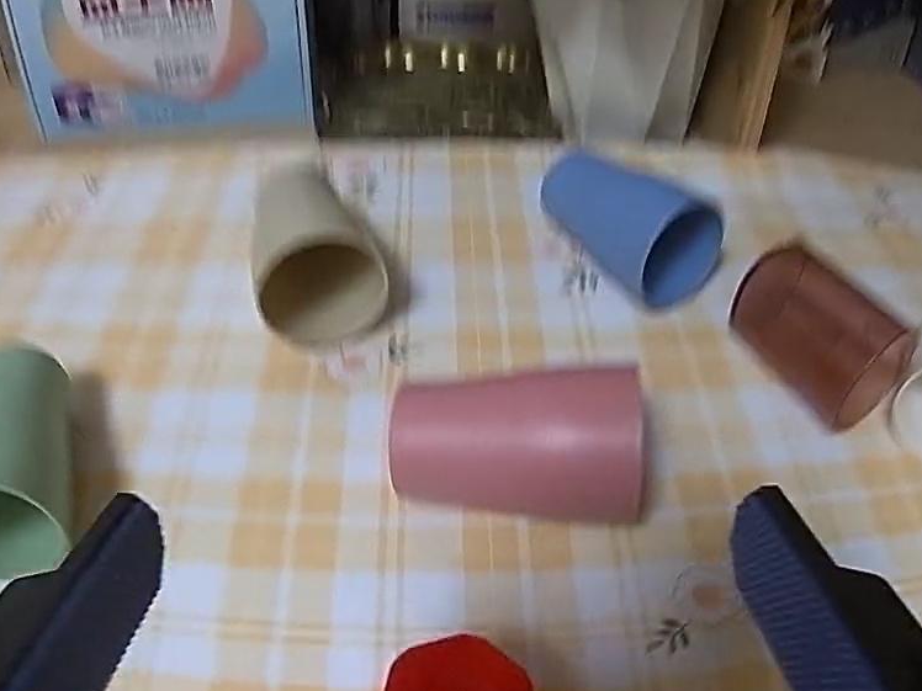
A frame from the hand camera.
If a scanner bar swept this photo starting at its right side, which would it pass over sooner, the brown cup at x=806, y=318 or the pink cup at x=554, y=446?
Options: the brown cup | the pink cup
the brown cup
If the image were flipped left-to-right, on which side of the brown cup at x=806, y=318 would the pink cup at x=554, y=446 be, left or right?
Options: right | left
right
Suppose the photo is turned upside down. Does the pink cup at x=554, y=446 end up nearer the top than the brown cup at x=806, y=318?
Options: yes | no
yes
